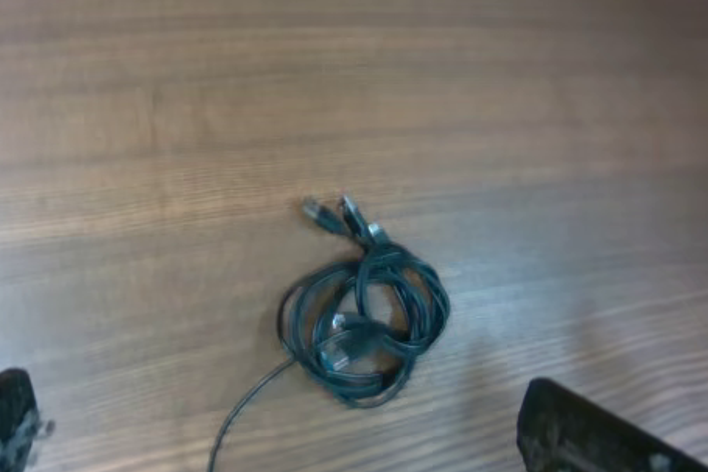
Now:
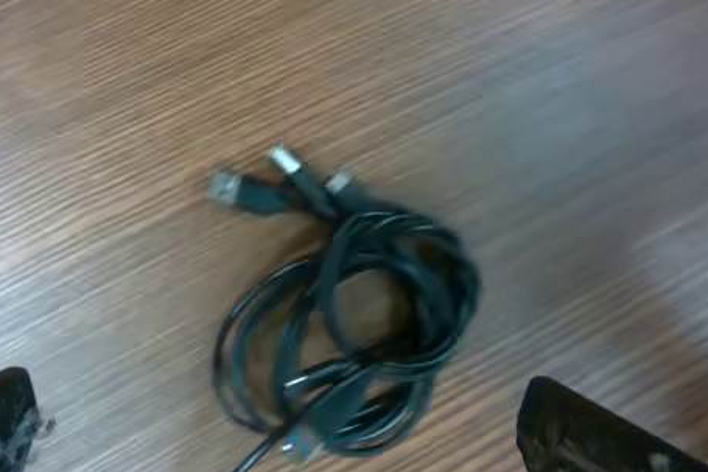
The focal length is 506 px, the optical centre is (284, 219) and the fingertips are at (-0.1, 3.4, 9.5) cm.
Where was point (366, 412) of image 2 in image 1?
[371, 376]
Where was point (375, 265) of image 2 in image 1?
[389, 282]
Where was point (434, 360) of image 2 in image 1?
[417, 346]
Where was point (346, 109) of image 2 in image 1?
[385, 190]
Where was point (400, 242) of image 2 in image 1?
[405, 272]
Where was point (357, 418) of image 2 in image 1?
[361, 377]
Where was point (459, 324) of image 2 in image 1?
[434, 333]
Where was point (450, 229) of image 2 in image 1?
[435, 271]
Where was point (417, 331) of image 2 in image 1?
[409, 329]
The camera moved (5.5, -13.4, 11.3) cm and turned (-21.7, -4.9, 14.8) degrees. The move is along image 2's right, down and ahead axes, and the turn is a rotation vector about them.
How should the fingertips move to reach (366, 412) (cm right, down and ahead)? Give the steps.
In image 1: (371, 376)
Lens distortion: small
With the camera's turn undone = (371, 376) rotated by (21.7, 4.9, -14.8) degrees = (425, 150)
Disparity in y = 150 − 412 = -262 px
Pixels from centre = 150 − 219 = -69 px
Depth = (focal length × move down − pixels from centre × move ahead) / disparity = (506 × (-13.4) − (-69) × 11.3) / (-262) = (-6780.4 − (-779.7)) / (-262) = -6000.7 / (-262) = 22.9 cm
Right of the camera = (x − centre x) × depth / focal length = (366 − 284) × 22.9 / 506 = 3.7 cm
Down from the camera = (y − centre y) × depth / focal length = (412 − 219) × 22.9 / 506 = 8.7 cm
Offset = (right, down, depth) − fingertips = (3.7, 8.7, 22.9) − (-0.1, 3.4, 9.5) = (3.8, 5.3, 13.4) cm
Between the fingers? no
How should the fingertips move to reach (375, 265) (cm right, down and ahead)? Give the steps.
In image 1: (389, 282)
Lens distortion: small
With the camera's turn undone = (389, 282) rotated by (21.7, 4.9, -14.8) degrees = (427, 51)
Disparity in y = 51 − 265 = -214 px
Pixels from centre = 51 − 219 = -168 px
Depth = (focal length × move down − pixels from centre × move ahead) / disparity = (506 × (-13.4) − (-168) × 11.3) / (-214) = (-6780.4 − (-1898.4)) / (-214) = -4882 / (-214) = 22.8 cm
Right of the camera = (x − centre x) × depth / focal length = (375 − 284) × 22.8 / 506 = 4.1 cm
Down from the camera = (y − centre y) × depth / focal length = (265 − 219) × 22.8 / 506 = 2.1 cm
Offset = (right, down, depth) − fingertips = (4.1, 2.1, 22.8) − (-0.1, 3.4, 9.5) = (4.2, -1.3, 13.3) cm
Between the fingers? no
